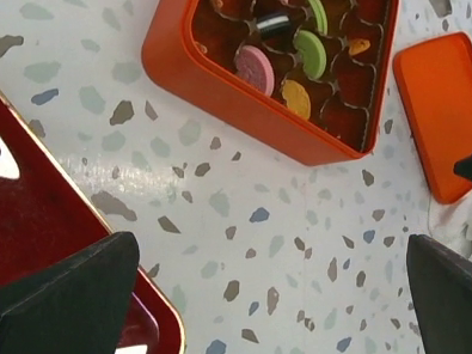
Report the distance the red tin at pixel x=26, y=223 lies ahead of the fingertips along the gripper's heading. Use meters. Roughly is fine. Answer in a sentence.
Ignoring sideways offset, the red tin at pixel x=26, y=223 is ahead of the fingertips along the gripper's pointing direction by 0.07 m.

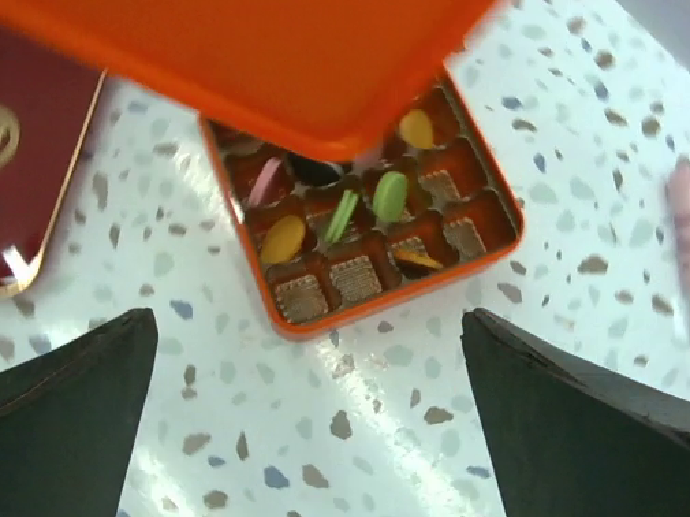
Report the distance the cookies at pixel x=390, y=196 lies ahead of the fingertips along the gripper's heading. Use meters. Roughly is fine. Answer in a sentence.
Ignoring sideways offset, the cookies at pixel x=390, y=196 is ahead of the fingertips along the gripper's pointing direction by 0.19 m.

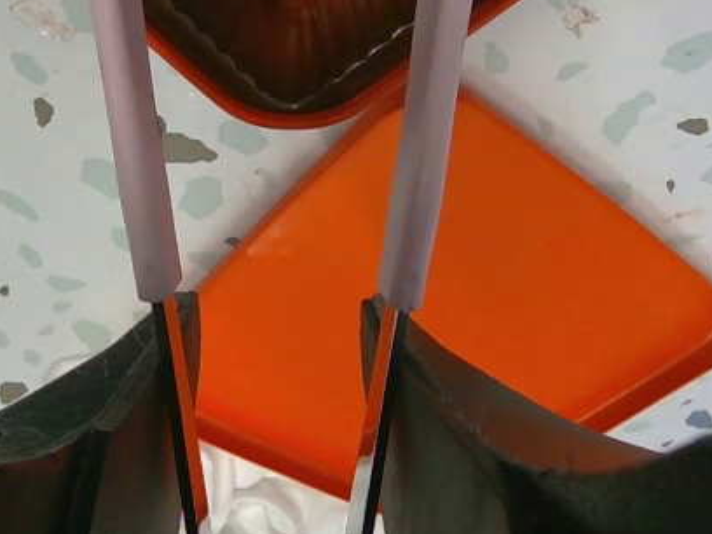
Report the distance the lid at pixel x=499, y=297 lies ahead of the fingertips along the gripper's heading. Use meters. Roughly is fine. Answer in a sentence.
Ignoring sideways offset, the lid at pixel x=499, y=297 is ahead of the fingertips along the gripper's pointing direction by 0.06 m.

